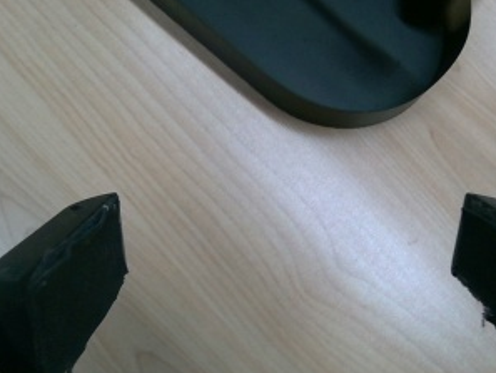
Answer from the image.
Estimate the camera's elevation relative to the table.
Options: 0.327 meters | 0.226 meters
0.226 meters

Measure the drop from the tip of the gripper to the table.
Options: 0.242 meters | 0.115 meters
0.115 meters

